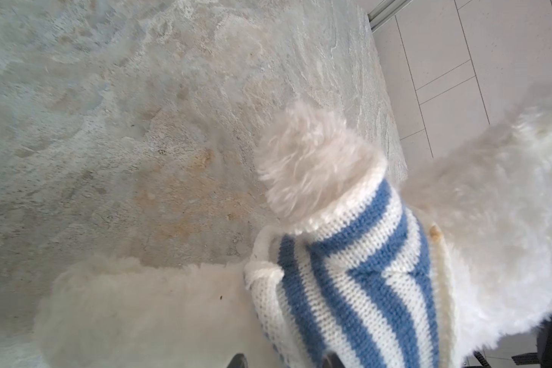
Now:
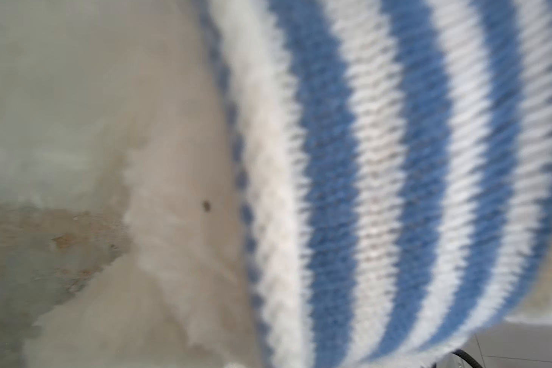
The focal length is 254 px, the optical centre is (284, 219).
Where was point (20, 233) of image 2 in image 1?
[217, 207]
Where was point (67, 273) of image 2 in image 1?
[233, 230]
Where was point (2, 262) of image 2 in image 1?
[211, 220]
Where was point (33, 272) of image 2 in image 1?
[221, 227]
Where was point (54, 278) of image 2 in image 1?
[228, 231]
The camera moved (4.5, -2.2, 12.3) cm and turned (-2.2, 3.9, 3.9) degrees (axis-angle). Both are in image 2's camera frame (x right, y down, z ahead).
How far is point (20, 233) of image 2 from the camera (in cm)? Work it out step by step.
Same point in image 1: (217, 207)
Lens distortion: small
Without the rotation = (217, 207) rotated by (2.2, -3.9, -3.9) degrees = (197, 202)
Parallax in x = 197 - 20 = 177 px
Pixels from centre = 197 - 284 = -87 px
Depth = (focal length * move right - pixels from centre * move ahead) / parallax = (254 * 4.5 - (-87) * 12.3) / 177 = (1143 - (-1070.1)) / 177 = 2213.1 / 177 = 12.5 cm
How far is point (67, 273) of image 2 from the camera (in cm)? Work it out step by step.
Same point in image 1: (233, 230)
Lens distortion: small
Without the rotation = (233, 230) rotated by (2.2, -3.9, -3.9) degrees = (215, 224)
Parallax in x = 215 - 67 = 148 px
Pixels from centre = 215 - 284 = -69 px
Depth = (focal length * move right - pixels from centre * move ahead) / parallax = (254 * 4.5 - (-69) * 12.3) / 148 = (1143 - (-848.7)) / 148 = 1991.7 / 148 = 13.5 cm
